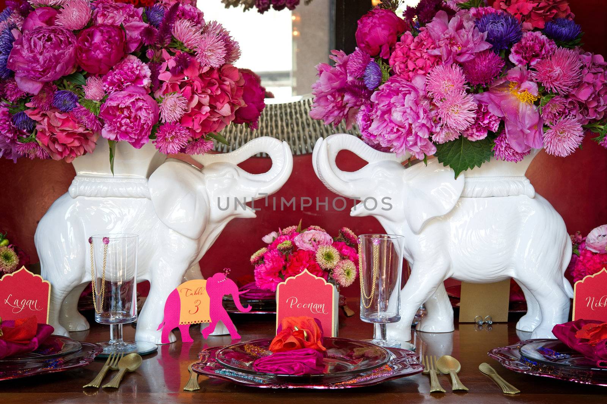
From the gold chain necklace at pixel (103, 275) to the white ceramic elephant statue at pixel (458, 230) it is 0.6 metres.
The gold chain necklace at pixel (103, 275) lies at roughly 1.5 metres from the camera.
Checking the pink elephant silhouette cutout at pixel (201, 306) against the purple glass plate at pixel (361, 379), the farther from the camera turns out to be the pink elephant silhouette cutout.
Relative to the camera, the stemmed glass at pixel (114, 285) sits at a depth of 1.5 metres.
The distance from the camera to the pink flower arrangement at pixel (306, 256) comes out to 1.7 metres.
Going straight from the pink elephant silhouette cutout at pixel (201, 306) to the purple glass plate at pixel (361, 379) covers 0.4 metres.
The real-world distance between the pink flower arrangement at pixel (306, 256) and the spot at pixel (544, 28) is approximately 0.6 metres.
